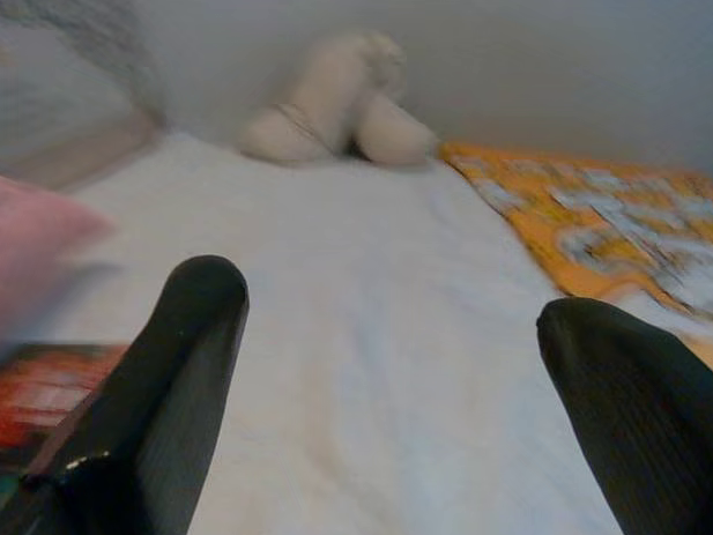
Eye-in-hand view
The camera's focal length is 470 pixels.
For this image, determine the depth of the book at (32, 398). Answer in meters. It's 0.348 m away.
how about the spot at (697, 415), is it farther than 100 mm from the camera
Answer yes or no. No
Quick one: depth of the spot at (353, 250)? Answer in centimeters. Approximately 66.8 cm.
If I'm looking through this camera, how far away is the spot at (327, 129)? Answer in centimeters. Around 108.1 cm.
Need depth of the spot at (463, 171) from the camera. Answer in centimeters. That's 110.9 cm.
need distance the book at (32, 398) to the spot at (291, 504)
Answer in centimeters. Looks like 21.4 cm.
